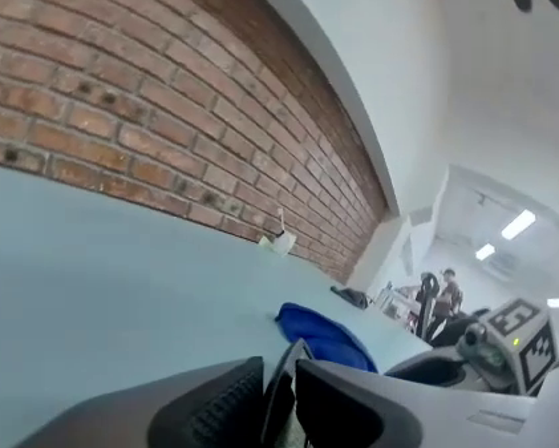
[INFO] camera distance point (369, 234) minus point (323, 150): 779mm.
[INFO] depth of point (100, 282): 159mm.
[INFO] true distance point (369, 234) to point (182, 273): 1649mm.
[INFO] point (421, 186) depth (from camera): 1554mm.
[INFO] point (182, 273) distance to camera: 272mm.
[INFO] camera depth of point (101, 255): 198mm.
